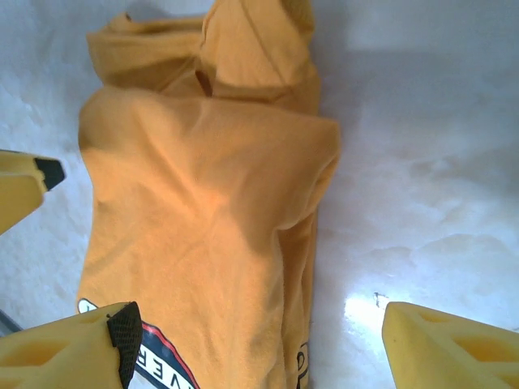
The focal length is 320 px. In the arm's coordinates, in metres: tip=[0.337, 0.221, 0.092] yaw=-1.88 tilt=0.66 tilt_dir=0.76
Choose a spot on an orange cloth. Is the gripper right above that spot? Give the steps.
Orange cloth: pixel (212, 156)
Spot straight below the gripper: (353, 247)
Gap right in the picture ≈ -0.044 m
Gap up in the picture ≈ 0.047 m
Picture right, in the arm's axes = (cos(yaw), sin(yaw)) = (cos(-1.88), sin(-1.88)) = (-0.304, -0.953)
Picture up, in the arm's axes = (-sin(yaw), cos(yaw)) = (0.953, -0.304)
Move = gap right × picture right + gap up × picture up = -0.044 × (-0.304, -0.953) + 0.047 × (0.953, -0.304) = (0.058, 0.028) m
Target = tip + move = (0.337, 0.221) + (0.058, 0.028) = (0.395, 0.249) m
Length of the move = √(0.058² + 0.028²) = 0.064 m
Lined up (within 0.02 m)? 0.064 ≥ 0.02, so no
